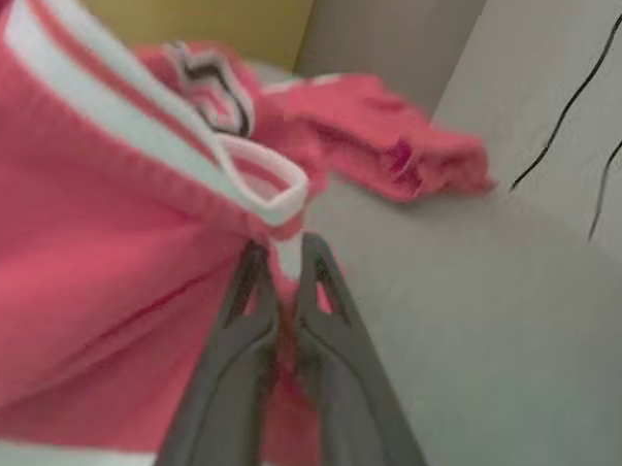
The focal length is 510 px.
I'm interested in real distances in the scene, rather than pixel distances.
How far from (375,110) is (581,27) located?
0.54 meters

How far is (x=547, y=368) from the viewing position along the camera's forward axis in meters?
0.28

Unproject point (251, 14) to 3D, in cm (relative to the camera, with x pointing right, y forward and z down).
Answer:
(-8.7, 71.6, -31.8)

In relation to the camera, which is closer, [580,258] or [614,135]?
[580,258]

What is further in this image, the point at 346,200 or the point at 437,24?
the point at 437,24

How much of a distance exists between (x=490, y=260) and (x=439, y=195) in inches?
2.94

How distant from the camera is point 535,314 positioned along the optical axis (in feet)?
1.04

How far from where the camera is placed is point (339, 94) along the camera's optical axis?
1.253 feet

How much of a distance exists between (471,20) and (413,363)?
2.348 ft

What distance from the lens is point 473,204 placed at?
40.9cm

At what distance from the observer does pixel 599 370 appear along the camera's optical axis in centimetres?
29.8

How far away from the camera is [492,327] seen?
0.29 meters

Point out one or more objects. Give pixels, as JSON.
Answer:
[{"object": "garment", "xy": [36, 251]}]

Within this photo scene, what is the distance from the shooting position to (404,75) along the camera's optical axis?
76.9cm

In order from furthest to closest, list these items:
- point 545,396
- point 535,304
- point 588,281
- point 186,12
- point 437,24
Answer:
point 437,24
point 186,12
point 588,281
point 535,304
point 545,396

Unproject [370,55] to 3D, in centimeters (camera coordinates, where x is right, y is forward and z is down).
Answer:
(9.3, 78.4, -27.9)

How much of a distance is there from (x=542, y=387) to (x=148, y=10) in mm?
584

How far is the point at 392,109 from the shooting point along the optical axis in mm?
385
